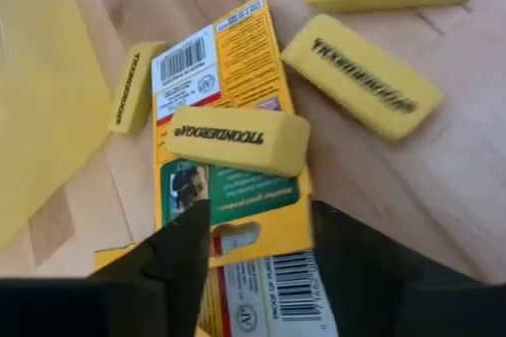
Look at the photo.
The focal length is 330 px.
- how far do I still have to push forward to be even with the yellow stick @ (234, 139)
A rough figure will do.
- 2 centimetres.
